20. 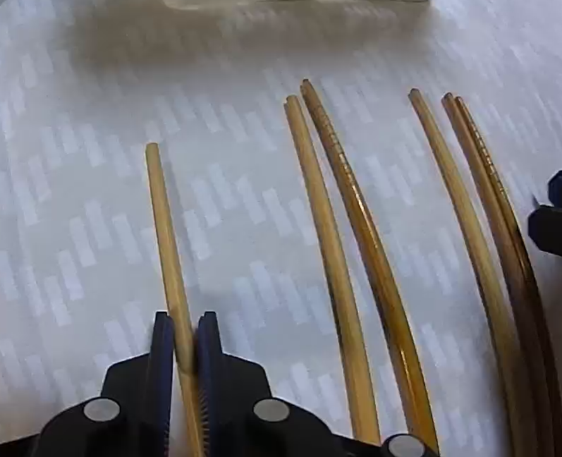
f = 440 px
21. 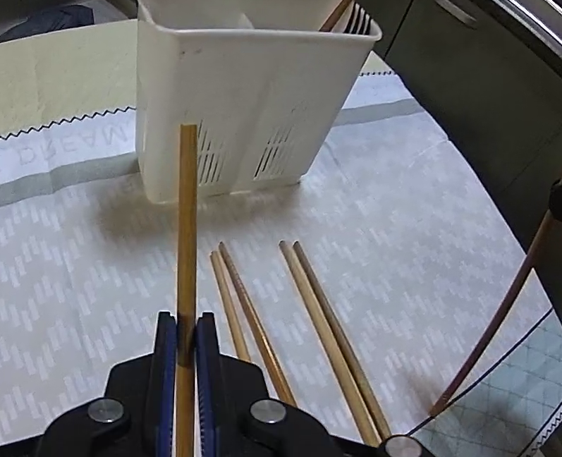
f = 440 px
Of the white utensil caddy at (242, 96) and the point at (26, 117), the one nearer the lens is the white utensil caddy at (242, 96).
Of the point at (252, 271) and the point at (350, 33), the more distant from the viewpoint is the point at (252, 271).
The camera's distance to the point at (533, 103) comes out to 74.9 cm.
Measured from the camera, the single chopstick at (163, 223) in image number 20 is 13.4 cm away.
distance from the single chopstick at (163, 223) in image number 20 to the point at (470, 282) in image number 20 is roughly 11.5 cm
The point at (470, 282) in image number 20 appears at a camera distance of 15.5 cm.
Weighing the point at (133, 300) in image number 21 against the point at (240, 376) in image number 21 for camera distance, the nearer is the point at (240, 376) in image number 21.
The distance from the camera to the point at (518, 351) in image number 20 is 15.4 cm.
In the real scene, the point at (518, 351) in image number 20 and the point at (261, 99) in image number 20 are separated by 14.2 cm, point to point.
